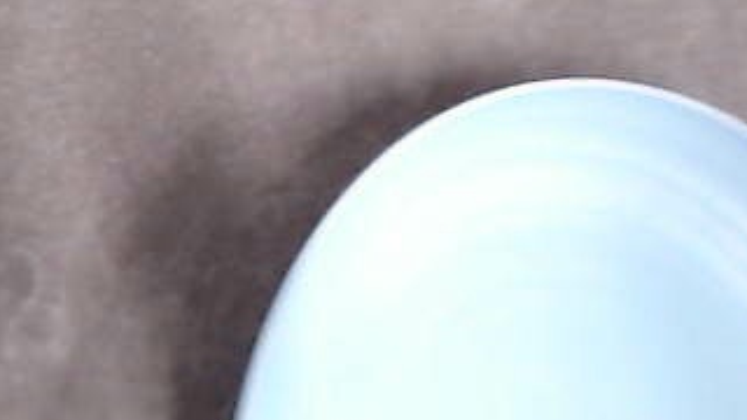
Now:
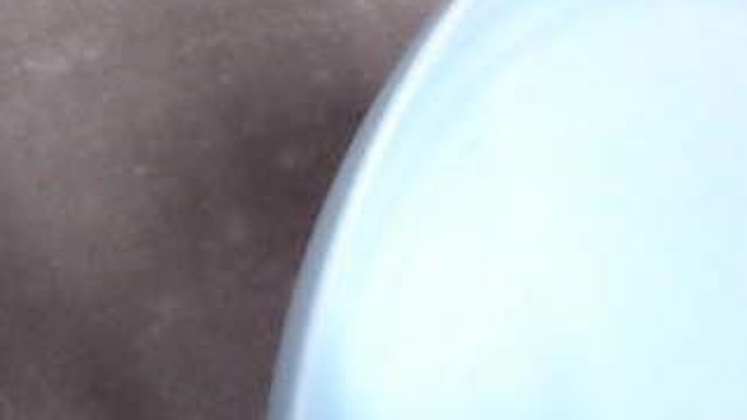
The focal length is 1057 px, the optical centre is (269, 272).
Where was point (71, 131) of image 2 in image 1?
out of view
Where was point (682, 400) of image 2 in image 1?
out of view
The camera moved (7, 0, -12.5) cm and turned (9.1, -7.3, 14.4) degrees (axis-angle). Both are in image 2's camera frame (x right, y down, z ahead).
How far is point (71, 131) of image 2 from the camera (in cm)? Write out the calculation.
Same point in image 1: out of view, so can't triangulate
Estimated depth ≈ 39.1 cm
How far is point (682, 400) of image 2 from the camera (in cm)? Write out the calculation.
Same point in image 1: out of view, so can't triangulate
Estimated depth ≈ 18.2 cm
